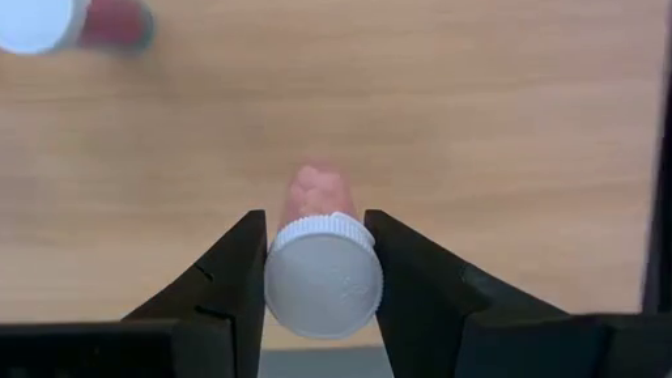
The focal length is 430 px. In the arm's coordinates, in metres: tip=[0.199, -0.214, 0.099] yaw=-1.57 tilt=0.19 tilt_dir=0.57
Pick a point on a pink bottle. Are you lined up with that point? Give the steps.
Pink bottle: pixel (320, 271)
Spot straight below the gripper: (328, 237)
Offset right in the picture ≈ -0.001 m
Offset up in the picture ≈ -0.001 m
Picture right, in the arm's axes = (cos(yaw), sin(yaw)) = (cos(-1.57), sin(-1.57)) = (0.001, -1.000)
Picture up, in the arm's axes = (-sin(yaw), cos(yaw)) = (1.000, 0.001)
Move = offset right × picture right + offset up × picture up = -0.001 × (0.001, -1.000) + (-0.001) × (1.000, 0.001) = (-0.001, 0.001) m
Target = tip + move = (0.199, -0.214) + (-0.001, 0.001) = (0.198, -0.213) m
Distance to move = √((-0.001)² + 0.001²) = 0.001 m
Lined up (within 0.02 m)? 0.001 < 0.02, so yes
